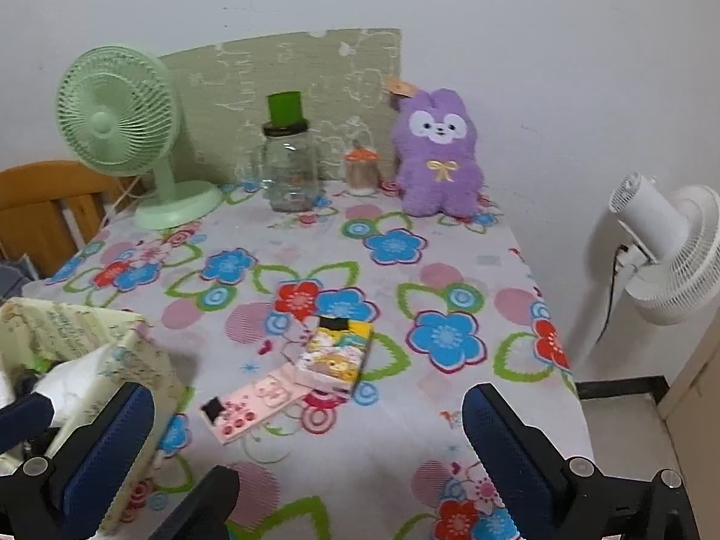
Prompt: If a fog effect that thickens with distance were added to this image, which of the purple plush rabbit or the cartoon-printed tissue packet at pixel (338, 353) would look more washed out?
Response: the purple plush rabbit

Prompt: If the camera fired its flash, would the purple plush rabbit catch more of that light than the cartoon-printed tissue packet at pixel (338, 353)?
Response: no

